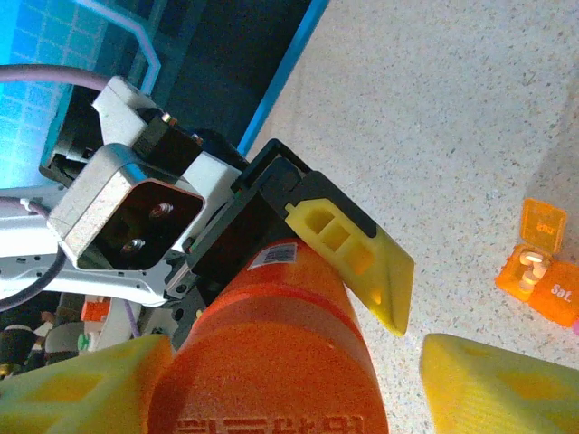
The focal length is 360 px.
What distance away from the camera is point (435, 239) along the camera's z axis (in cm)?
34.9

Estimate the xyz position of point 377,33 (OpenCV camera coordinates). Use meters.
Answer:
(0.120, -0.260, 0.487)

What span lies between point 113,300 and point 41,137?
395mm

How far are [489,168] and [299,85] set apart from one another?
39.0 cm

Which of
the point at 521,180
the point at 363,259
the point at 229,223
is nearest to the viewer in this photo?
the point at 363,259

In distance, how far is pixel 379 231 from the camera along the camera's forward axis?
13.5cm

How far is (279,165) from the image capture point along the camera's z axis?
0.162m

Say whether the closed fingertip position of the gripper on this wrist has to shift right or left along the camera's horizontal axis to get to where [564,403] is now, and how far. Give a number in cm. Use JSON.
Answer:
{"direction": "right", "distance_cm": 4.5}

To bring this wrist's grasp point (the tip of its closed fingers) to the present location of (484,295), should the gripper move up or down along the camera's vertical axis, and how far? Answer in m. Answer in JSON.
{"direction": "down", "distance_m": 0.029}

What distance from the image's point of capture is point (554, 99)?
29.3cm

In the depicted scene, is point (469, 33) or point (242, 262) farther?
point (469, 33)

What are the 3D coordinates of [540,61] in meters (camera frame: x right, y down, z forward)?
(0.220, -0.140, 0.308)

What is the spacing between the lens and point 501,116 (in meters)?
0.325

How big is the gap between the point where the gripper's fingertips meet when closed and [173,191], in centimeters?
7.2

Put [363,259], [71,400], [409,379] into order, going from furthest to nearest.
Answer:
[409,379] > [363,259] > [71,400]

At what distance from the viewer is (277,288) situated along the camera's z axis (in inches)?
3.40

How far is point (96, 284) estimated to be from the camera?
1.407 feet

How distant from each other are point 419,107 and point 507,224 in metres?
0.172

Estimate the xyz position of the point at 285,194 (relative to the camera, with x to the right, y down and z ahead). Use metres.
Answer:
(-0.002, -0.011, 0.154)

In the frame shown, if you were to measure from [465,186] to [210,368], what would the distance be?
0.330 metres

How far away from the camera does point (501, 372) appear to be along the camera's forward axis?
0.227 feet

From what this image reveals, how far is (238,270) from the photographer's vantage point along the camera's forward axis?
0.589 feet

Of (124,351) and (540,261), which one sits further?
(540,261)

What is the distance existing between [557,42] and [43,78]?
37.8 cm

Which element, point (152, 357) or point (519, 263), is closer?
point (152, 357)

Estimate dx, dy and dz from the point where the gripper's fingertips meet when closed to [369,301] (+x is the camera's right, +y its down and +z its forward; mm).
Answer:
(28, -4, 39)

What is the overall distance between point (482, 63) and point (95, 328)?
0.996m
